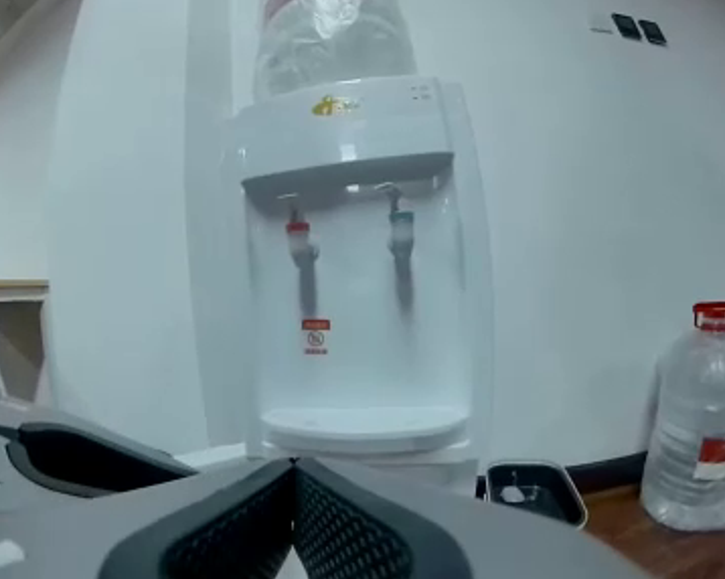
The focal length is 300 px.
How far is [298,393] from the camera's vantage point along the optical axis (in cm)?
34.9

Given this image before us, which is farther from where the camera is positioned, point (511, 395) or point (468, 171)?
point (511, 395)

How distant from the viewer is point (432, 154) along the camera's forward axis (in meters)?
0.32

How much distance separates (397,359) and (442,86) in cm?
31.5

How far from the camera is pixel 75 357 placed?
548 mm

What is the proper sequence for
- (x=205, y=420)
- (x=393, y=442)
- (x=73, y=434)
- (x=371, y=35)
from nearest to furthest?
(x=73, y=434)
(x=393, y=442)
(x=371, y=35)
(x=205, y=420)

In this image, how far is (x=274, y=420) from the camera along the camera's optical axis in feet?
1.04

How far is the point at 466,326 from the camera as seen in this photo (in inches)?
12.79

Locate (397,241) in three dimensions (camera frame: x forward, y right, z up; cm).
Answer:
(30.8, 3.6, 4.7)

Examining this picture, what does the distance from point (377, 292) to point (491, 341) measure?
13.3 cm

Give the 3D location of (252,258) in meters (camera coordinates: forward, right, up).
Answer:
(0.336, -0.126, 0.038)

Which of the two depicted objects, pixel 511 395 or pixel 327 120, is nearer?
pixel 327 120

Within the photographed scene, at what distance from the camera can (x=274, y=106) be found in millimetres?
325

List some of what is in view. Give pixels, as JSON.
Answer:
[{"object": "bottle", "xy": [337, 5]}]

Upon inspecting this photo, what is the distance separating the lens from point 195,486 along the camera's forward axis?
68mm

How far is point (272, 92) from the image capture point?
15.45 inches

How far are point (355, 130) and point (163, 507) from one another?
1.153 feet

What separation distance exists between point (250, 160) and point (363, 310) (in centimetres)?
21.9
